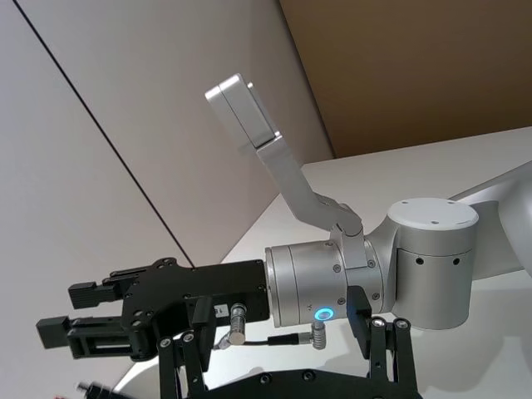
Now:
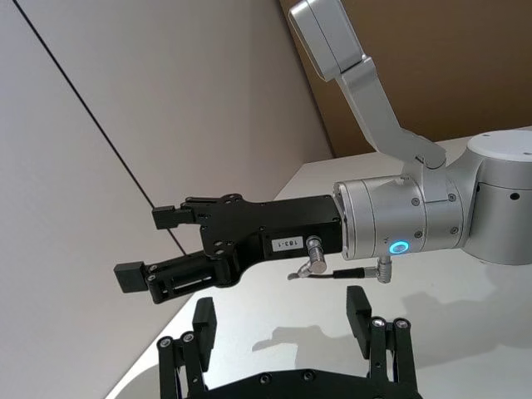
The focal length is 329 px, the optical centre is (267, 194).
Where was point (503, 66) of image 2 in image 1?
[503, 65]
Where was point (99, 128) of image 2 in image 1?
[99, 128]
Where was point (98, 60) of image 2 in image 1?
[98, 59]
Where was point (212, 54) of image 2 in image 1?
[212, 54]
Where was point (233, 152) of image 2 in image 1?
[233, 152]
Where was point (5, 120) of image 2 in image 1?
[4, 119]
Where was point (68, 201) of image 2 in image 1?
[68, 201]
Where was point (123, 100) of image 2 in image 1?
[123, 99]
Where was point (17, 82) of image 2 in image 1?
[17, 82]
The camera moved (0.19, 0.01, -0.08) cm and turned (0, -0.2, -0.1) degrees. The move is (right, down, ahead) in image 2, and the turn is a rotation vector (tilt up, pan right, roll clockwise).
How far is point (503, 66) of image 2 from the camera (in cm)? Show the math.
In image 1: (503, 65)
Lens distortion: small
With the camera's turn undone = (503, 65) rotated by (0, 0.2, 0.1) degrees = (505, 65)
Shift in x = 505 − 503 = 2 px, too small to triangulate
Depth by eye ≈ 60.6 cm
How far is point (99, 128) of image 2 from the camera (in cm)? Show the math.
In image 1: (99, 128)
Lens distortion: small
With the camera's turn undone = (99, 128) rotated by (0, 0.2, 0.1) degrees = (101, 128)
Shift in x = 101 − 99 = 2 px, too small to triangulate
Depth by eye ≈ 46.9 cm
